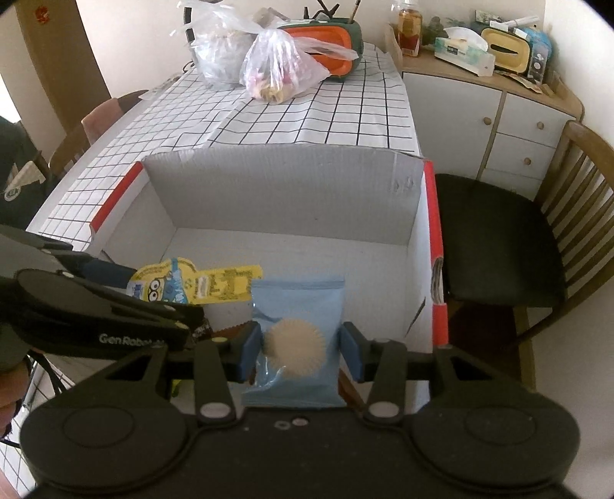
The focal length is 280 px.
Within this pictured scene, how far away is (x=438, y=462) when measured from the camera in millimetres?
38

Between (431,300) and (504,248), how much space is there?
668mm

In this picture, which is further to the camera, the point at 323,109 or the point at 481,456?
the point at 323,109

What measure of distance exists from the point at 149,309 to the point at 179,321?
24mm

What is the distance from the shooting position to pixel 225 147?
226mm

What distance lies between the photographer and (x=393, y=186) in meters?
0.219

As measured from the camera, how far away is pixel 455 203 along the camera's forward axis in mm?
714

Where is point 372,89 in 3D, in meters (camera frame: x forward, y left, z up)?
(0.511, -0.150, 0.360)

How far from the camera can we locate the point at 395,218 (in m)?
0.247

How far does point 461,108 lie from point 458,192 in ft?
0.828

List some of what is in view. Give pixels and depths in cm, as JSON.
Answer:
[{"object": "light-blue snack packet", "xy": [297, 307], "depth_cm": 14.4}]

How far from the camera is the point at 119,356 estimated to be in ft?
0.311

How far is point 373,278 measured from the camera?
259 mm

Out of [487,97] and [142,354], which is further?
[487,97]

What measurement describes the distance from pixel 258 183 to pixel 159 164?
106mm

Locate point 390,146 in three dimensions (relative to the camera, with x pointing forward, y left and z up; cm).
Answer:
(38.1, -13.1, 16.8)

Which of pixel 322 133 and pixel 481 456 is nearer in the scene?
pixel 481 456

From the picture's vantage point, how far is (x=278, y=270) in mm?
278
